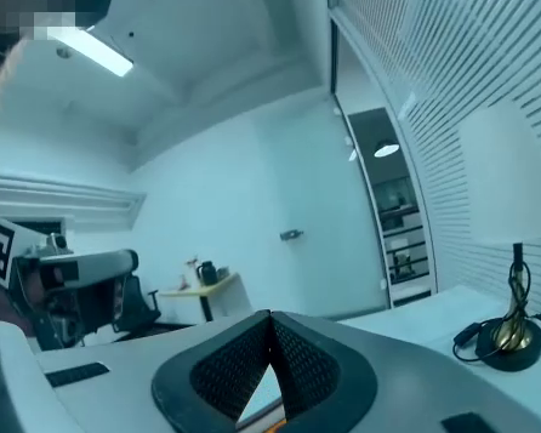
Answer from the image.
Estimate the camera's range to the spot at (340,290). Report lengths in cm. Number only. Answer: 171.5
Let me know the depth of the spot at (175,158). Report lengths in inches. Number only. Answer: 90.8
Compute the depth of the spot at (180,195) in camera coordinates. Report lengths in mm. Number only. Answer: 2260
